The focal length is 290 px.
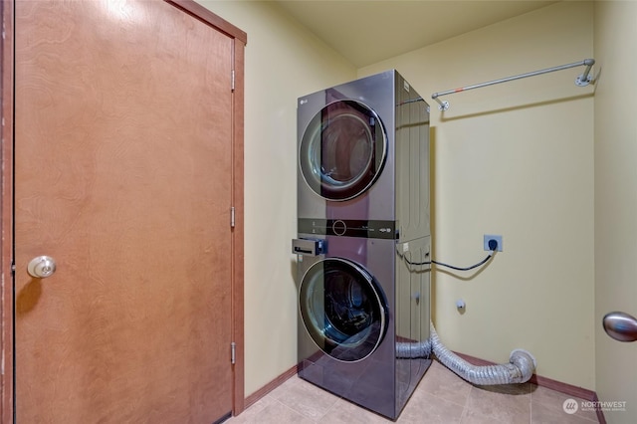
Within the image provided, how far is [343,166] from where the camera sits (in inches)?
65.7

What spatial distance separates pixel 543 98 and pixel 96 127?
7.75 ft

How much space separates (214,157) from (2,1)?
0.80m

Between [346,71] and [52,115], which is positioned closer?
[52,115]

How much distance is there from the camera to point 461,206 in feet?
6.75

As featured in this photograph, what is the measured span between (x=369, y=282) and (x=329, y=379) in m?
0.71

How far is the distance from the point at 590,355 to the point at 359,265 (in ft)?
4.82

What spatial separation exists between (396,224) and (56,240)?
1365 millimetres

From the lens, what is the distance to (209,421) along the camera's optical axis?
56.4 inches

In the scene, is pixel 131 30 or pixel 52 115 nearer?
pixel 52 115

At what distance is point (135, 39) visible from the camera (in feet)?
3.77

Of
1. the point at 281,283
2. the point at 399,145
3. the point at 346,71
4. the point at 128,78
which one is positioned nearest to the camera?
the point at 128,78

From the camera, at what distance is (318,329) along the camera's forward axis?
175 cm

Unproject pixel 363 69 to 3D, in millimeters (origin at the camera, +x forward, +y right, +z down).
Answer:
(2562, 402, -1269)

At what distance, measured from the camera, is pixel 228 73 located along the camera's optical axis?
1481mm

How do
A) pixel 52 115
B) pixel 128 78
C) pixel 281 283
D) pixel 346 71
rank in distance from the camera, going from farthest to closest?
1. pixel 346 71
2. pixel 281 283
3. pixel 128 78
4. pixel 52 115

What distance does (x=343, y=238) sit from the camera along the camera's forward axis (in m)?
1.60

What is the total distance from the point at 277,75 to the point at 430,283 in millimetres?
1776

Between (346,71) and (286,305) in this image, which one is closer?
(286,305)

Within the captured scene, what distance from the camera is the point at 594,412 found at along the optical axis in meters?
1.57

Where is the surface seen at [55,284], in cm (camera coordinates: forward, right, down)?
(97, -89, 24)

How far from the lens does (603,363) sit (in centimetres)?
147

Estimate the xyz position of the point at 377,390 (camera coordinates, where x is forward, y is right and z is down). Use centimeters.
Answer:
(153, 31, 95)
